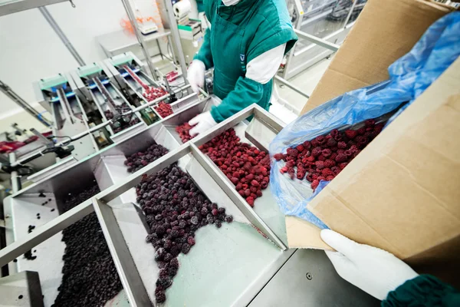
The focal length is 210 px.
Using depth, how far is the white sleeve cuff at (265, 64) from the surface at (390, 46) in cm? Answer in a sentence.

The direct distance between the white sleeve cuff at (265, 64) and the surface at (390, 46) works out to 43.3 cm.

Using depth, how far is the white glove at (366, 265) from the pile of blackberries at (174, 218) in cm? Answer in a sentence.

The direct distance between the white glove at (366, 265) and the pile of blackberries at (174, 218) works out to 58.3 cm.

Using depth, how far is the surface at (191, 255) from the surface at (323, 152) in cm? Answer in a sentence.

The direct distance between the surface at (191, 255) and the surface at (323, 152) works out to 51.0 cm.

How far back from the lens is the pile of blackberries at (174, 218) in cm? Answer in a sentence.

The camera is separated from the pile of blackberries at (174, 218) by 77.0 cm.

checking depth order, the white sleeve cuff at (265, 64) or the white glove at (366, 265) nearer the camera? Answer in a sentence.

Between the white sleeve cuff at (265, 64) and the white glove at (366, 265), the lens is nearest to the white glove.

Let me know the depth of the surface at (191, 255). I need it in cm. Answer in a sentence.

The surface at (191, 255) is at a depth of 68.5 cm.

